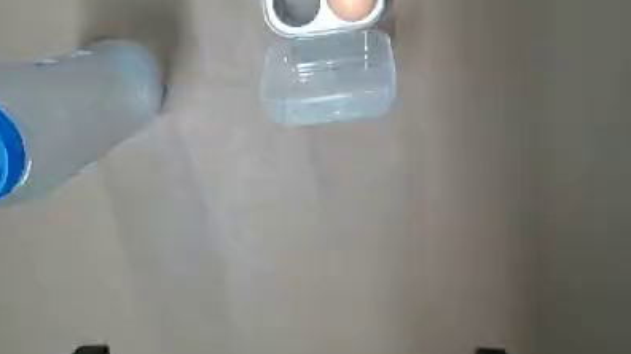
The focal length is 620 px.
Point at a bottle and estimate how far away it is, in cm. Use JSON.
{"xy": [13, 128], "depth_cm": 34.3}
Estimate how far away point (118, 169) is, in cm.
59.4
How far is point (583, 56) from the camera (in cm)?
55.1
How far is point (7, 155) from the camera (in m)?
0.339
